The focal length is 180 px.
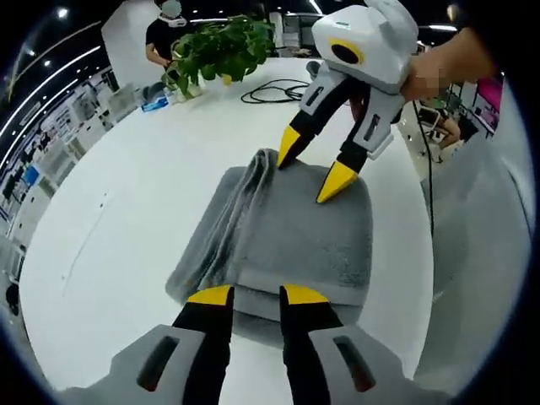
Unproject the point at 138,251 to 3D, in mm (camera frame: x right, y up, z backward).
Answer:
(-178, -64, -205)

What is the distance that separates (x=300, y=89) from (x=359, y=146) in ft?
1.70

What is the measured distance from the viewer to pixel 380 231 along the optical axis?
19.5 centimetres

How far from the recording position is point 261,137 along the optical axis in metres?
0.34

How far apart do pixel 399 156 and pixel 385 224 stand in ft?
0.62

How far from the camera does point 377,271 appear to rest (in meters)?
0.17

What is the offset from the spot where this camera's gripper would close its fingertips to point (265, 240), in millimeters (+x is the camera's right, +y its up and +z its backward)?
(4, 17, -49)

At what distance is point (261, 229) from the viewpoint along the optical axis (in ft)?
0.59

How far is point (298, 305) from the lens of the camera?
0.265 feet

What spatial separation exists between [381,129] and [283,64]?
1.17m

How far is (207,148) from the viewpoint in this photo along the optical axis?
332mm

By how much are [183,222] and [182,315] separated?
7.09 inches

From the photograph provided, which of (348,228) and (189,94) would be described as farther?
(189,94)

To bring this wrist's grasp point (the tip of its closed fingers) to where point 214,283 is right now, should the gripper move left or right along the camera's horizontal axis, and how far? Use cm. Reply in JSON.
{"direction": "left", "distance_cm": 4.5}

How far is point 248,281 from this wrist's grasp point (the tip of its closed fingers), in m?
0.04

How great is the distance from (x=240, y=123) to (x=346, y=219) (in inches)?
12.63

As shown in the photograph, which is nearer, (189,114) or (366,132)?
(366,132)

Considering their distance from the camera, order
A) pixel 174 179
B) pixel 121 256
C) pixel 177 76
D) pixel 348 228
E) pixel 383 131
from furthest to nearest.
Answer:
pixel 177 76 > pixel 174 179 > pixel 121 256 > pixel 348 228 > pixel 383 131

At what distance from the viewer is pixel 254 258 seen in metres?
0.16

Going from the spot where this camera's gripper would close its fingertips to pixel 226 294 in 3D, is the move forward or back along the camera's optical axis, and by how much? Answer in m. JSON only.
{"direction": "back", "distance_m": 0.027}

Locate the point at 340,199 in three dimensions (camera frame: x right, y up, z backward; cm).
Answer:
(8.6, 0.7, -18.9)

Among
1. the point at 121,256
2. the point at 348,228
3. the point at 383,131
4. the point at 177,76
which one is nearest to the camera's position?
the point at 383,131

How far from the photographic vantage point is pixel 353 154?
14.8cm

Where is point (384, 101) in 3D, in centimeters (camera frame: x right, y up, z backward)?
(10.9, 9.4, -11.5)

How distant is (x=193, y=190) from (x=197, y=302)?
0.690 feet

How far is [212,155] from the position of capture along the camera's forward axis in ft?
1.03
